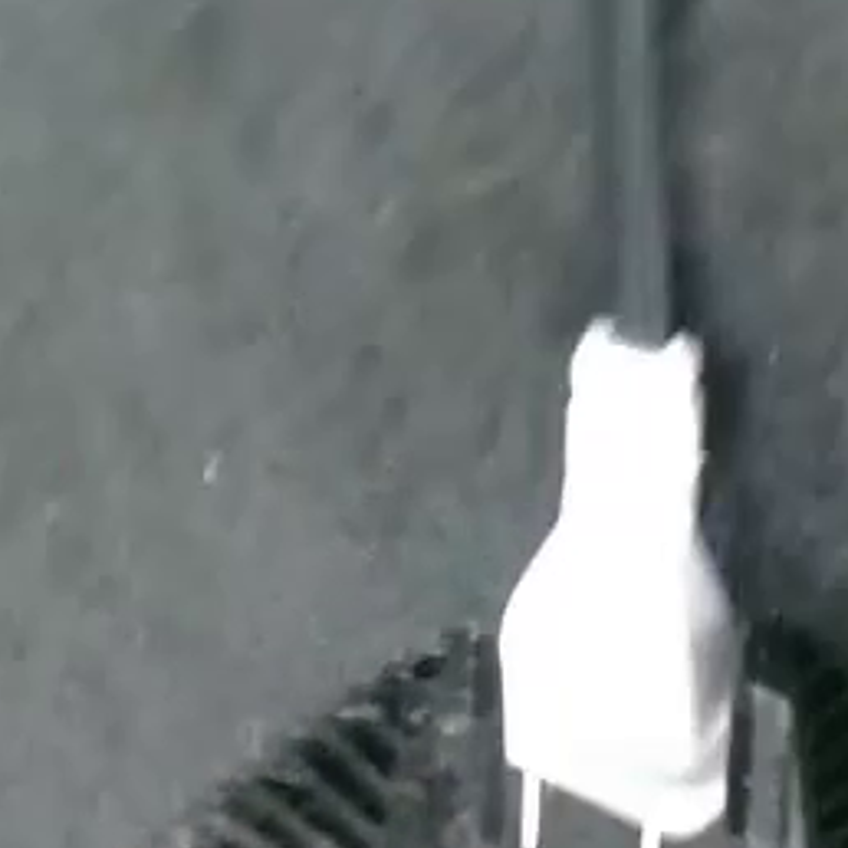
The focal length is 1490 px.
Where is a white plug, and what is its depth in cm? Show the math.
Position in the image: (619, 642)
Opposite edges: (504, 617), (731, 617)
Size in pixels = 731 - 504 = 227 px
True size ≈ 1.9 cm
Distance = focal length × true size / size in pixels = 1490 × 1.9 / 227 = 12.5 cm
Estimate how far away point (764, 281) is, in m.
0.111
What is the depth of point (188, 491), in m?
0.136
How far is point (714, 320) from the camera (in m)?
0.113
